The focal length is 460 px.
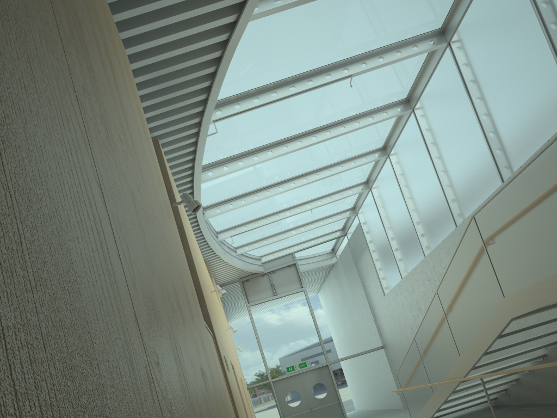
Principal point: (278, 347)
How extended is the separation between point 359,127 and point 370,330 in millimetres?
7572

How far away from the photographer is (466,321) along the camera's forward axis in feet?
20.2

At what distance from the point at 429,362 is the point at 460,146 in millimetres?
3708

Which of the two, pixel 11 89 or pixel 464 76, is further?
pixel 464 76

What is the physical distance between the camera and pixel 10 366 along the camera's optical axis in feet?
1.33

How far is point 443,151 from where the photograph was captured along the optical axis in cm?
841

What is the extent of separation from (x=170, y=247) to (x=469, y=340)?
4.99 m

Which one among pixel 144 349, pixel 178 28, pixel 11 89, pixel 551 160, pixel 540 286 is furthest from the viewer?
pixel 178 28

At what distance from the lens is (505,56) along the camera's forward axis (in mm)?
6251

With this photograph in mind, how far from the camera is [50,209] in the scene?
25.3 inches

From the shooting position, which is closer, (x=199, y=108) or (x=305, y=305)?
(x=199, y=108)

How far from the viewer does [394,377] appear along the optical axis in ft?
49.4

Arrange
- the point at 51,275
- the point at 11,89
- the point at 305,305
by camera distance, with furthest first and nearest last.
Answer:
1. the point at 305,305
2. the point at 11,89
3. the point at 51,275

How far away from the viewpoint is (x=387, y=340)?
14.7 meters

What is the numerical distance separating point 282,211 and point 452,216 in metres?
4.86

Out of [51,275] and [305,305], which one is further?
[305,305]

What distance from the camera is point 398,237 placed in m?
11.5

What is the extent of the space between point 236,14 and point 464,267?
387 centimetres

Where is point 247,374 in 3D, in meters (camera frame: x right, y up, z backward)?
(-1.02, -0.89, -15.01)

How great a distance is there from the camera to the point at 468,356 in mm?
6338

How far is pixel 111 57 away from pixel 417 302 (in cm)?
1023

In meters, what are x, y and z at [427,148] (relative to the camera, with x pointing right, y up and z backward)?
(2.88, 3.84, -8.92)

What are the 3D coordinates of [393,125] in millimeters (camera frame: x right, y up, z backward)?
(2447, 4717, -9827)
